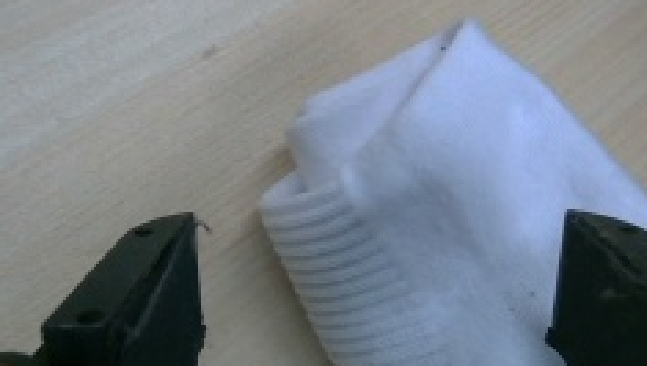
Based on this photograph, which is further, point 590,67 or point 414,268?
point 590,67

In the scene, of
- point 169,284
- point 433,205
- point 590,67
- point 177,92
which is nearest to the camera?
point 169,284

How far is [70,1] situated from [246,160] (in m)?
0.05

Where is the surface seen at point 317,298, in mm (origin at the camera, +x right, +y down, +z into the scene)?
(-1, 26, 133)

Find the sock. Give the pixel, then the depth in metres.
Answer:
(439, 293), 0.124 metres

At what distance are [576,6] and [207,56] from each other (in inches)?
4.89

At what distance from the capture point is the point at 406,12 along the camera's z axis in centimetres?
17.3

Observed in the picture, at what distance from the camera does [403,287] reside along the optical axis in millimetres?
124

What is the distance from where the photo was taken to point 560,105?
0.14m

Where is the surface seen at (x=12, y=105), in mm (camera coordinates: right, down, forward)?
(-68, -17, 133)

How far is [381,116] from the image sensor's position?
0.418 ft

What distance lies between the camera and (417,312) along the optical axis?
0.12m

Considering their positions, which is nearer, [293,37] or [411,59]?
[411,59]

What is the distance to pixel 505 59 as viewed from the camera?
13.3cm

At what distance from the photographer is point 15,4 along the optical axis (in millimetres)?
135

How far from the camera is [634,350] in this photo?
7.5 cm

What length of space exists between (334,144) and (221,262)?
42mm

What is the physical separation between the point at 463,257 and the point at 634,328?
48 millimetres
